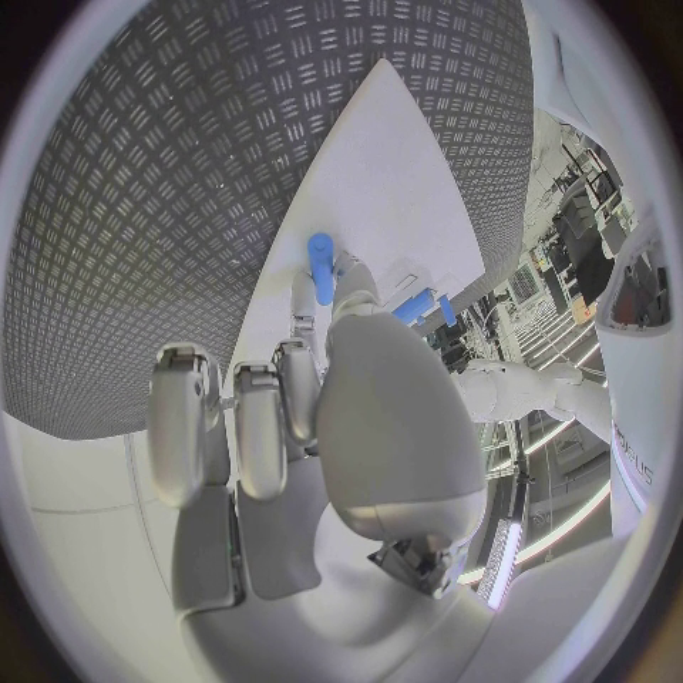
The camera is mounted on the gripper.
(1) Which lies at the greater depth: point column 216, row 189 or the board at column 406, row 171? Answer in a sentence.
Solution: Ranking point column 216, row 189 and the board at column 406, row 171 by depth, the farther comes out as the board at column 406, row 171.
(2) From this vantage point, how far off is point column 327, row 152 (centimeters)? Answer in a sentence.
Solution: Point column 327, row 152 has a depth from the camera of 6.9 centimeters.
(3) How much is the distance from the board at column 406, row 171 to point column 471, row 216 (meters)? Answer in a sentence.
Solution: Going straight from the board at column 406, row 171 to point column 471, row 216 covers 0.105 meters.
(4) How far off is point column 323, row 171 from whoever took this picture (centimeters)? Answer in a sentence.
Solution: Point column 323, row 171 appears at a camera distance of 7.5 centimeters.
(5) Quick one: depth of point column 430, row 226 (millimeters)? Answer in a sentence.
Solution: The range from the camera to point column 430, row 226 is 131 millimeters.
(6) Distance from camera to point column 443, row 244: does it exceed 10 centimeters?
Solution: yes
